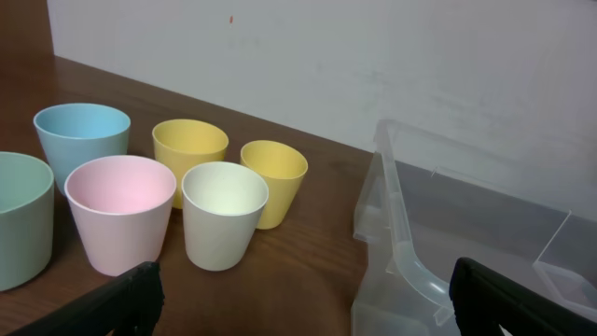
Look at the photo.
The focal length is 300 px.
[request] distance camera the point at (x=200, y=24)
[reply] The depth is 56.5 centimeters.
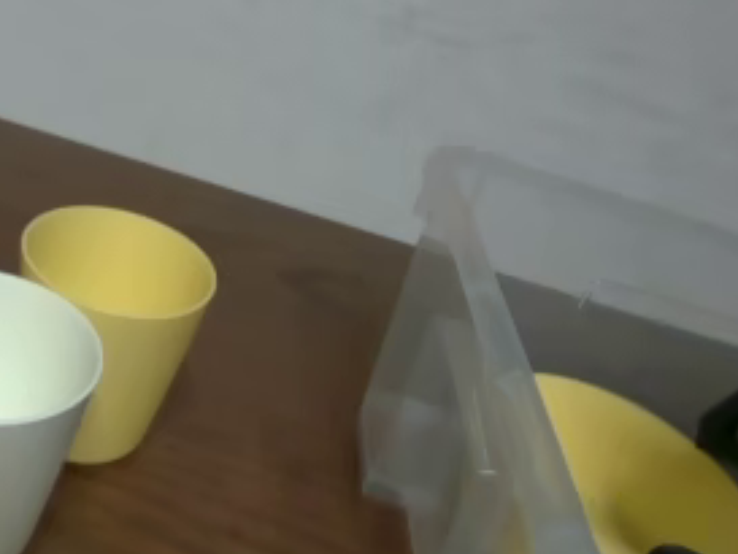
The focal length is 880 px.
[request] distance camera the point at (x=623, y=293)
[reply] The depth is 43.9 centimeters.
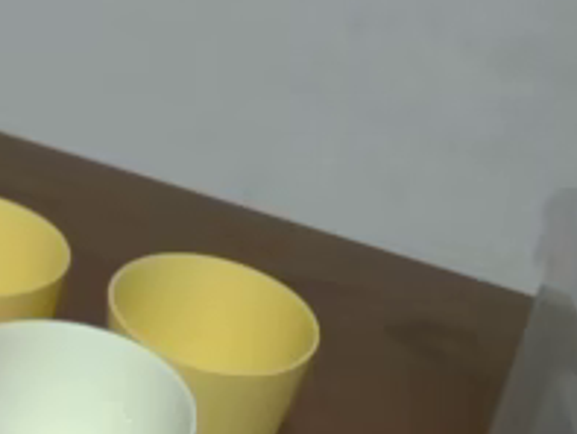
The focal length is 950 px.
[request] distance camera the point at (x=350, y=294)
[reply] The depth is 57.0 centimeters.
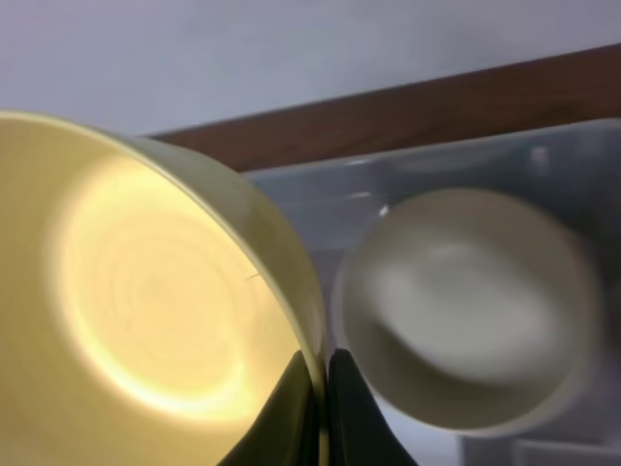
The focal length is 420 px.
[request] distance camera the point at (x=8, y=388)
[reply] The depth is 13.5 centimeters.
